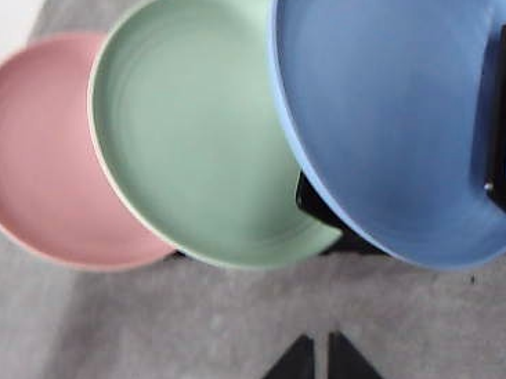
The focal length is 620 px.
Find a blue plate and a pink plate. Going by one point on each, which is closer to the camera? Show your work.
Blue plate: pixel (387, 14), depth ~ 34.2 cm
Pink plate: pixel (40, 186), depth ~ 48.9 cm
Compare the depths: 34.2 < 48.9
Closer: blue plate
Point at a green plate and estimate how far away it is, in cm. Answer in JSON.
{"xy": [191, 145], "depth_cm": 41.2}
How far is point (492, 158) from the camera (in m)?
0.32
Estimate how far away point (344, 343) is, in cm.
11.3
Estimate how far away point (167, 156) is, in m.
0.40
